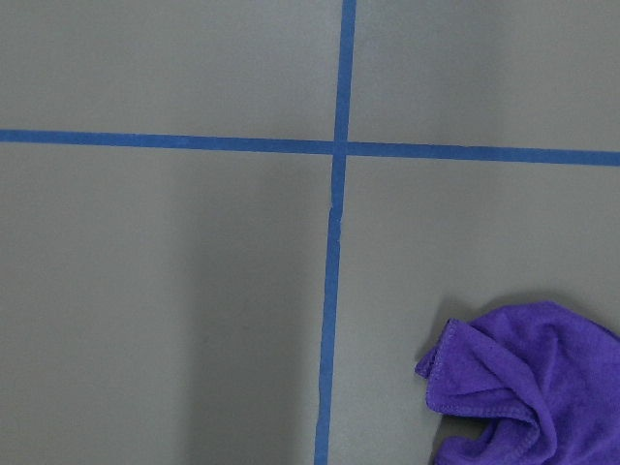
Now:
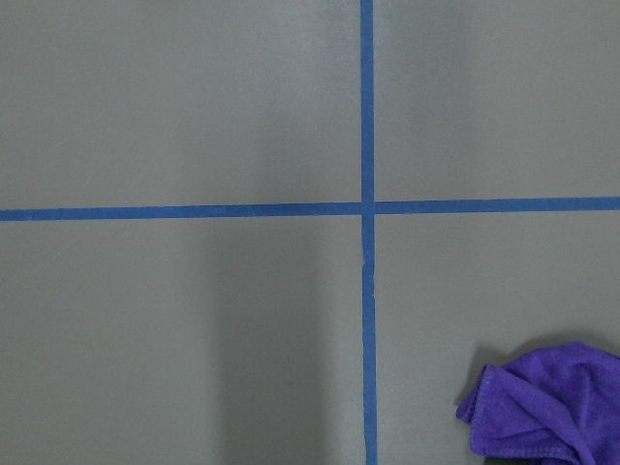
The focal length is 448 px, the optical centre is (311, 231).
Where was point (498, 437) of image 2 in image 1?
[456, 394]
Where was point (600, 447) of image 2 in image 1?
[561, 411]
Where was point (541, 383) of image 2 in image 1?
[506, 341]
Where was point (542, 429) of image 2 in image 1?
[503, 389]
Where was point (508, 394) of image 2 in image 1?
[470, 350]
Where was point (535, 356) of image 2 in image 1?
[502, 312]
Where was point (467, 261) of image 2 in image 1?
[439, 210]
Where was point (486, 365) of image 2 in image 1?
[450, 319]
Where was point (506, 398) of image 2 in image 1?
[467, 354]
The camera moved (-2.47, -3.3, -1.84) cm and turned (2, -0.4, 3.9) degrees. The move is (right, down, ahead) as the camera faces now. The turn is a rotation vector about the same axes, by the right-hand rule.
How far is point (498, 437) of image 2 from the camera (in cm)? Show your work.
Same point in image 1: (456, 394)
Lens distortion: small
Corrected for the turn = (456, 394) rotated by (-2, 0.4, -3.9) degrees = (473, 402)
Disparity in y = 402 - 437 = -35 px
Pixels from centre = 402 - 231 = 171 px
Depth = (focal length * move down - pixels from centre * move ahead) / disparity = (448 * (-3.3) - 171 * (-1.84)) / (-35) = (-1478.4 - (-314.64)) / (-35) = -1163.76 / (-35) = 33.3 cm
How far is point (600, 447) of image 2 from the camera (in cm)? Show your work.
Same point in image 1: (561, 411)
Lens distortion: small
Corrected for the turn = (561, 411) rotated by (-2, 0.4, -3.9) degrees = (581, 412)
Disparity in y = 412 - 447 = -35 px
Pixels from centre = 412 - 231 = 181 px
Depth = (focal length * move down - pixels from centre * move ahead) / disparity = (448 * (-3.3) - 181 * (-1.84)) / (-35) = (-1478.4 - (-333.04)) / (-35) = -1145.36 / (-35) = 32.7 cm
